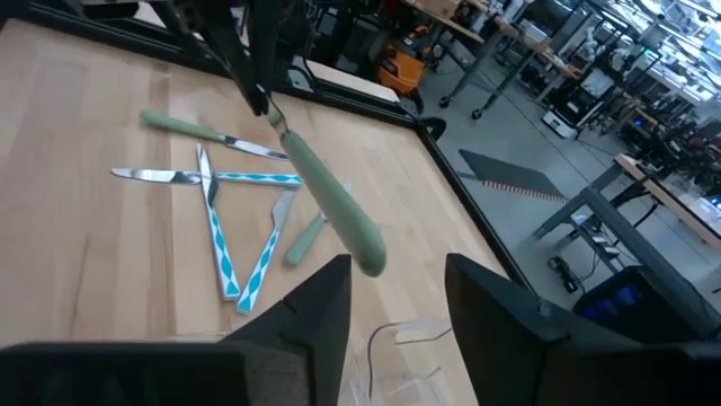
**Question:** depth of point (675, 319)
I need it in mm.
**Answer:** 1883 mm

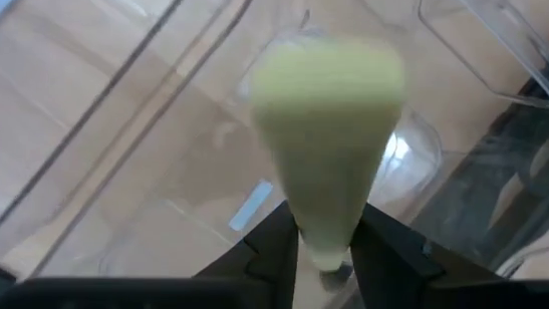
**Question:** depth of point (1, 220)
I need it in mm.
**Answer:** 212 mm

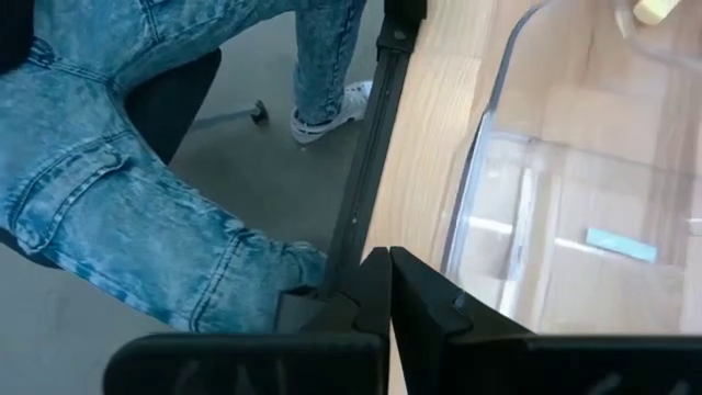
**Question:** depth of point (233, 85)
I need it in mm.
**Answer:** 1158 mm

